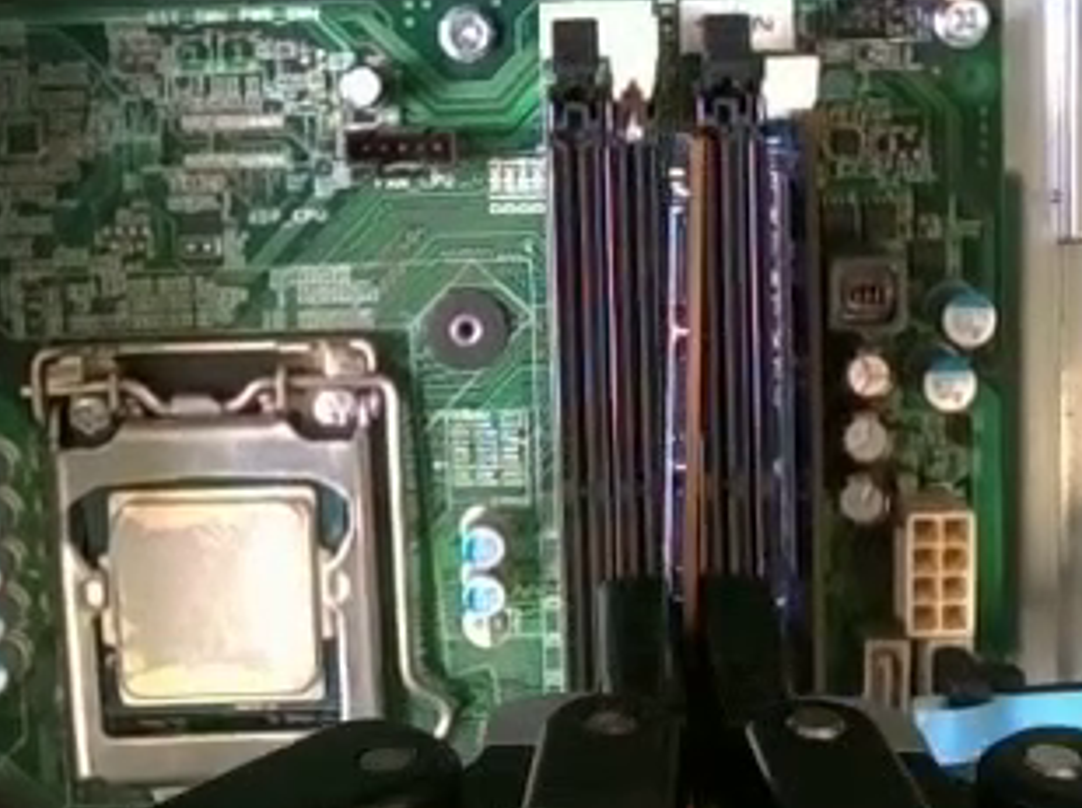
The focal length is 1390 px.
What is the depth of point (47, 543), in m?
0.202
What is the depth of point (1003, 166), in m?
0.205
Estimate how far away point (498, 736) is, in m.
0.120
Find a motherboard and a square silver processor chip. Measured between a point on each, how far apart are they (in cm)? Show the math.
Motherboard: pixel (1, 417), depth ~ 20.4 cm
Square silver processor chip: pixel (211, 564), depth ~ 20.2 cm
Offset across the image ~ 3.8 cm
Depth offset = 20.4 - 20.2 = 0.2 cm
Straight-line distance = sqrt(offset across the image**2 + depth offset**2) = sqrt(3.8**2 + 0.2**2) = 3.8 cm
